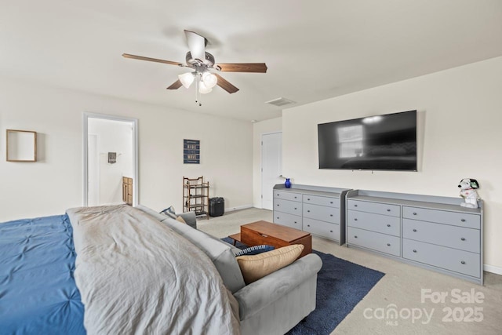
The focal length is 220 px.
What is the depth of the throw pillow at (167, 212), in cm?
265.2
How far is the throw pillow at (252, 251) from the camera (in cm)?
171.1
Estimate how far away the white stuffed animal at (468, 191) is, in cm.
265.6
